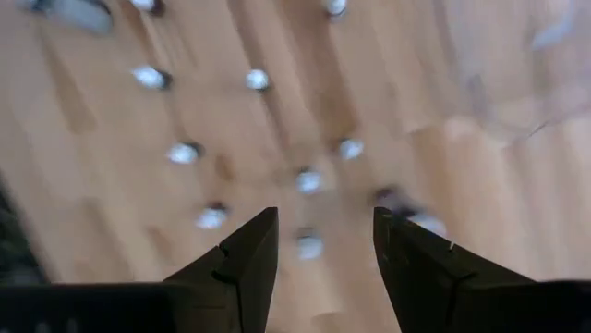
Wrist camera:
How far is point (548, 232) from where the picture was taken? In inches, please.
Answer: 12.5 in.
From this vantage point, how far off is point (208, 19)? In inches, please.
Answer: 11.7 in.
Checking: how far is point (428, 209) from my camera right now? In inches, please.
Answer: 12.6 in.
Report the depth difference of point (102, 217) with respect to point (492, 81). In inches, please.
Answer: 1.8 in.
From the camera, how far is point (470, 60)? In inches, please.
Answer: 11.5 in.
Next, the distance between point (208, 19) and point (102, 217). In inches, please.
Answer: 9.8 in.
Camera-to-point (277, 69) range? In inches, please.
Answer: 11.9 in.
How much is the distance from point (277, 69) to point (470, 60)? In inches, please.
Answer: 7.5 in.
